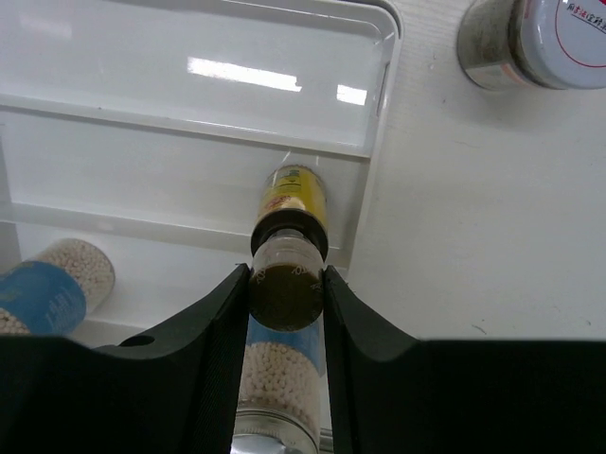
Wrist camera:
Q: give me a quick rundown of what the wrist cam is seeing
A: A black two-fingered gripper is holding a small container with a dark end over a white compartmented tray. Clear containers of pale pellets with blue labels and a yellow-labelled container are in or near the tray. A jar with a white lid sits on the light surface at the upper right.
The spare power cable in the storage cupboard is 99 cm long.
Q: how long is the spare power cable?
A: 99 cm
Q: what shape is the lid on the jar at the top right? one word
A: Round
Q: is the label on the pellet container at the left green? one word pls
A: Blue
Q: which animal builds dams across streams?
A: The beaver
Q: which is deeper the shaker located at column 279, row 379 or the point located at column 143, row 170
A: The point located at column 143, row 170.
